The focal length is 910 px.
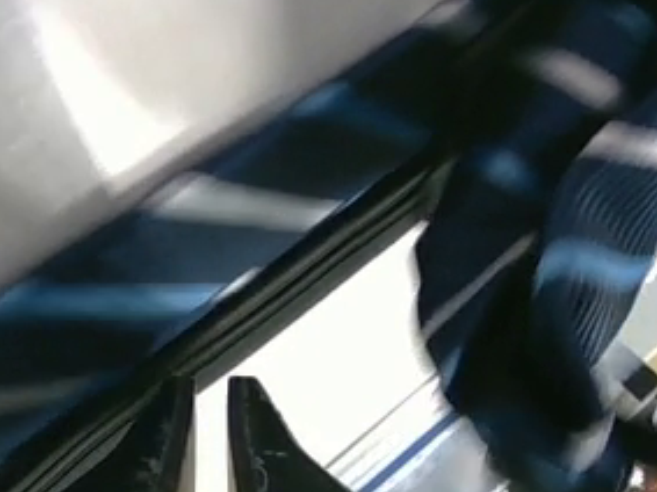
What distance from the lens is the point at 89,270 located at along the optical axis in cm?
11.3

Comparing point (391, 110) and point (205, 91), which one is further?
point (391, 110)

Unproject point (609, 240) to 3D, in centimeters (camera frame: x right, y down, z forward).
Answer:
(3.8, -0.1, 12.9)

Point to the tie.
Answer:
(163, 249)

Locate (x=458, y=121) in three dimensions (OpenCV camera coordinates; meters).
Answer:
(0.020, -0.019, 0.142)

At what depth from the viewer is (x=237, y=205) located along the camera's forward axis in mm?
124

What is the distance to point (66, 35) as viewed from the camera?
88mm

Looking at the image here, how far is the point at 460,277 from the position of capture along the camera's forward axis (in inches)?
5.21

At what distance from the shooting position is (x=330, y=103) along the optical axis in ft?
0.419

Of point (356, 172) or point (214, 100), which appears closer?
point (214, 100)

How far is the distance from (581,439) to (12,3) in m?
0.089

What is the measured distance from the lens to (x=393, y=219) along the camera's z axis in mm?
159

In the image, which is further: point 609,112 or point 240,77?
point 609,112

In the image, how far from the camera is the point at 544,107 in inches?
5.37

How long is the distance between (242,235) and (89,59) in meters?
0.040

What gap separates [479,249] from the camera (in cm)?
13.3

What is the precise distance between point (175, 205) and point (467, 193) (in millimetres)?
44

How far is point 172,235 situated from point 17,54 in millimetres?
39
